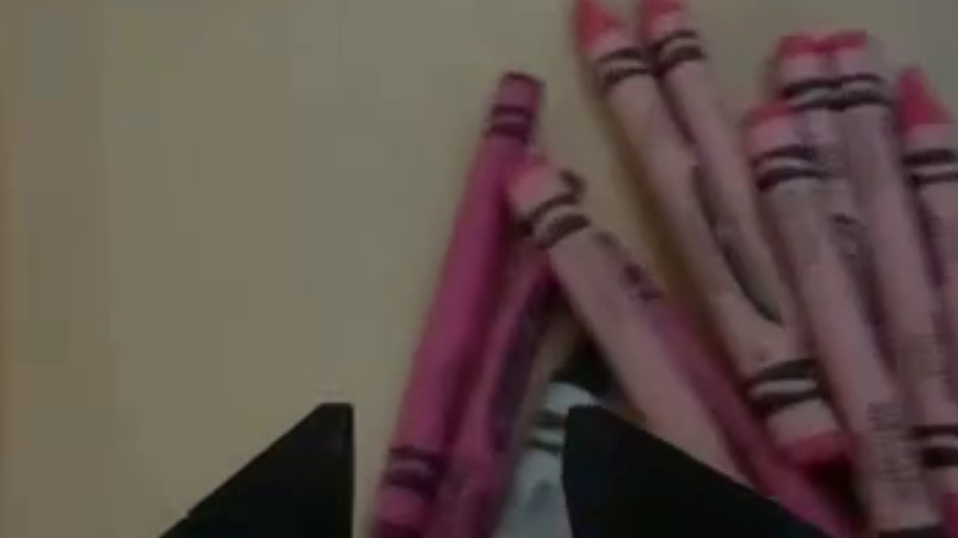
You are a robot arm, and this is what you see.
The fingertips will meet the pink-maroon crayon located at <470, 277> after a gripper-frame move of 3 millimetres to the right, 9 millimetres up and 39 millimetres forward.
